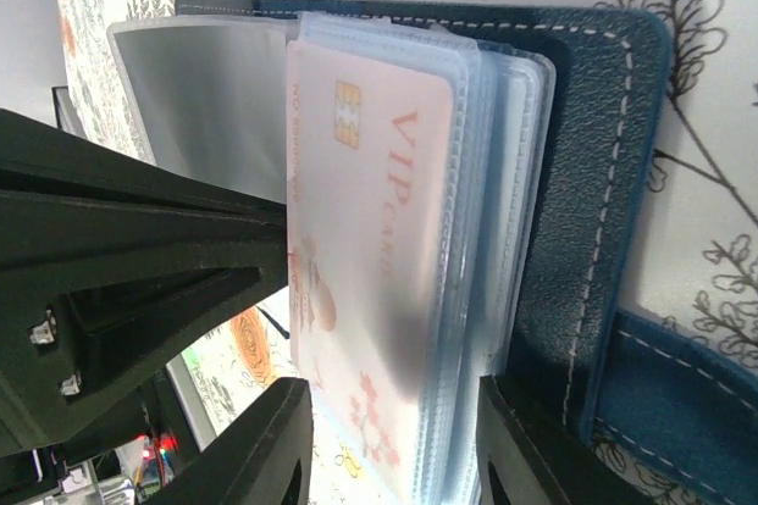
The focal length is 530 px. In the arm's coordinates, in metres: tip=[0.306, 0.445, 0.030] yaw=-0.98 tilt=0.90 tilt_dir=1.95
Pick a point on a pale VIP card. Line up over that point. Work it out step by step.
Pale VIP card: at (368, 107)
Spot straight below the gripper: (408, 399)
Offset right in the picture ≈ -0.010 m
Offset up in the picture ≈ 0.052 m
Picture right, in the arm's axes = (cos(yaw), sin(yaw)) = (cos(-0.98), sin(-0.98)) = (0.557, -0.830)
Picture up, in the arm's axes = (-sin(yaw), cos(yaw)) = (0.830, 0.557)
Move = offset right * picture right + offset up * picture up = -0.010 * (0.557, -0.830) + 0.052 * (0.830, 0.557) = (0.038, 0.037) m
Target = tip + move = (0.306, 0.445) + (0.038, 0.037) = (0.344, 0.482) m
Length of the move = sqrt(0.038^2 + 0.037^2) = 0.053 m
Lined up before the move (within 0.02 m)? 0.053 >= 0.02, so no
